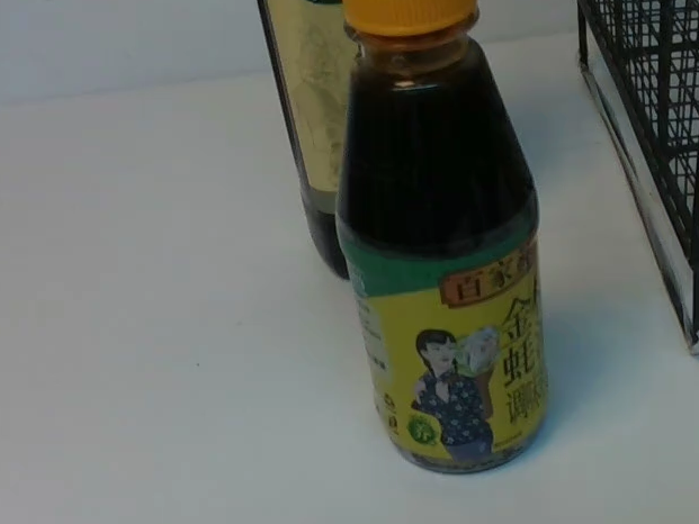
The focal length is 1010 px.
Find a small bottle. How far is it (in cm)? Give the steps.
Location: (444, 255)
Opposite edges: (338, 228), (538, 218)
Apparent span = √((538 − 338)² + (228 − 218)²) = 200 px
True span ≈ 5.5 cm
Depth = focal length × true span / apparent span = 1010 × 5.5 / 200 = 27.8 cm
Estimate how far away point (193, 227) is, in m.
0.45
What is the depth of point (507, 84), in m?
0.53
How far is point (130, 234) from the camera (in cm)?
44.5
